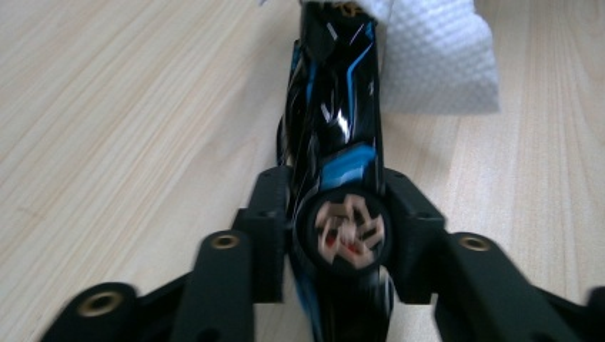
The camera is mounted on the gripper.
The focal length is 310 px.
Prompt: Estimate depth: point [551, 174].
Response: about 15cm

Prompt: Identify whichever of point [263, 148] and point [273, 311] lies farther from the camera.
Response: point [263, 148]

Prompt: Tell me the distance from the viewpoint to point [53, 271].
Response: about 14cm

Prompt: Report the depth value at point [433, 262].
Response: about 7cm

